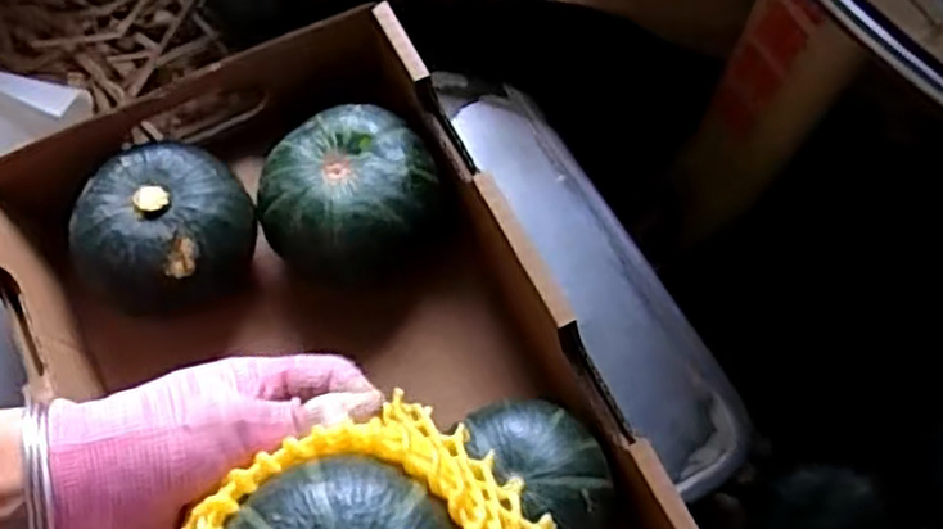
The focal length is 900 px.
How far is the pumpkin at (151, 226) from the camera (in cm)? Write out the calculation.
Edges: (68, 226), (257, 226)
True size ≈ 9.3 cm
Size in pixels = 257 − 68 = 189 px
Distance from the camera = focal length × true size / size in pixels = 900 × 9.3 / 189 = 44.3 cm
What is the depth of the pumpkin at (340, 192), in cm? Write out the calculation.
Edges: (256, 196), (445, 196)
True size ≈ 9.5 cm
Size in pixels = 445 − 256 = 189 px
Distance from the camera = focal length × true size / size in pixels = 900 × 9.5 / 189 = 45.2 cm
